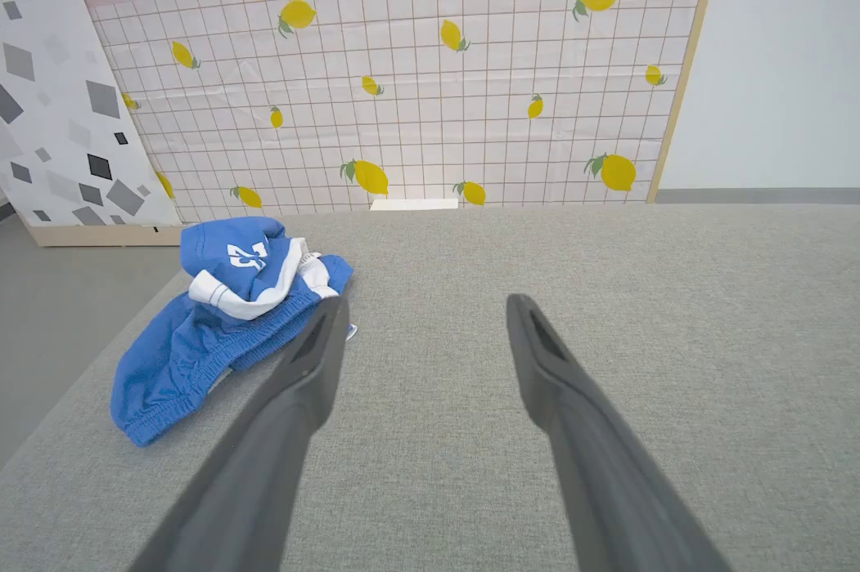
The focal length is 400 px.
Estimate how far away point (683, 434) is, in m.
0.23
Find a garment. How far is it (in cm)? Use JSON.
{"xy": [261, 283], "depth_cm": 29.7}
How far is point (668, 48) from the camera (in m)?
0.77
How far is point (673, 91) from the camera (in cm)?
81.3
